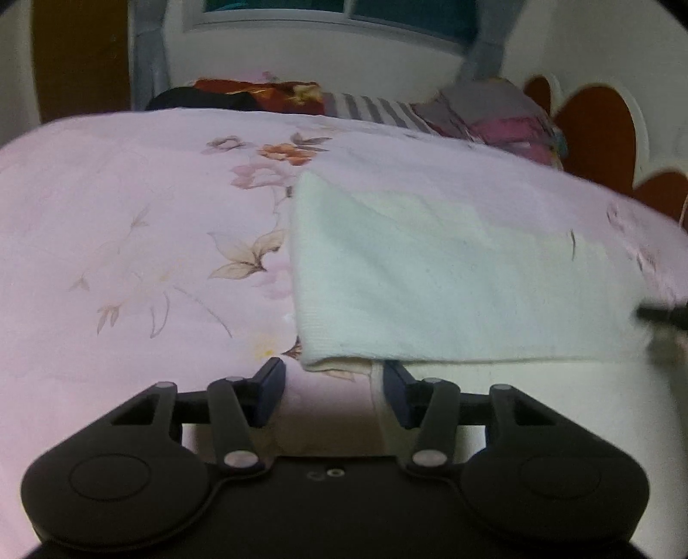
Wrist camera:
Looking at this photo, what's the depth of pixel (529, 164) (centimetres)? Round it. 43 cm.
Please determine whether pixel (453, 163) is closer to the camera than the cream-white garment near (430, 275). No.
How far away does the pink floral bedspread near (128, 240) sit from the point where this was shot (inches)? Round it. 7 in.
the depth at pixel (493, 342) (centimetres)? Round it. 17 cm.
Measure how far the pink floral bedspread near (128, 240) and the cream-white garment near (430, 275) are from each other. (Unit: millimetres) 206 mm.
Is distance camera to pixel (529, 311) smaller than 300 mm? Yes.
